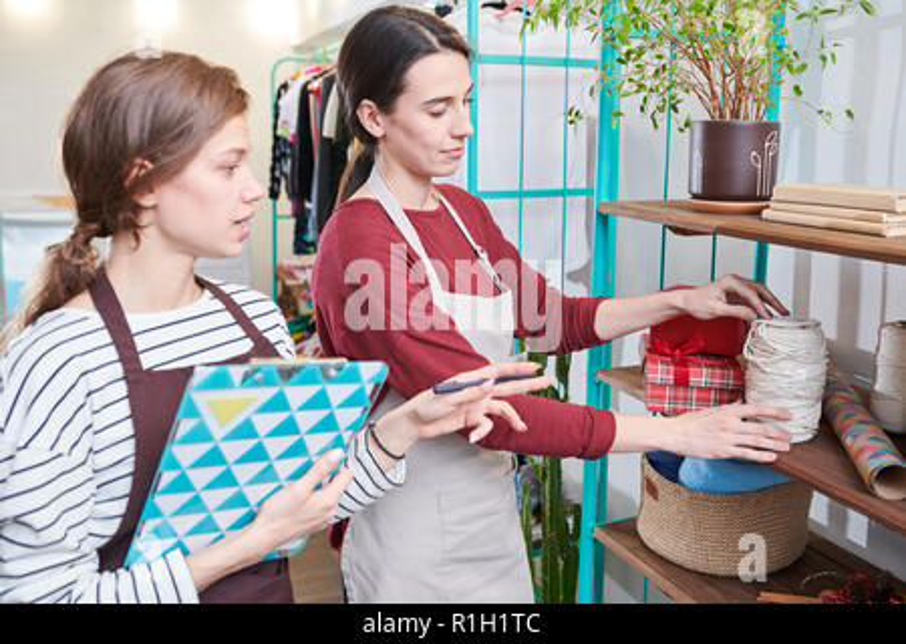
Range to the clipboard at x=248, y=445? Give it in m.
1.46m

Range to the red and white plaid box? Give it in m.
2.07m

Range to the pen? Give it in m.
1.63m

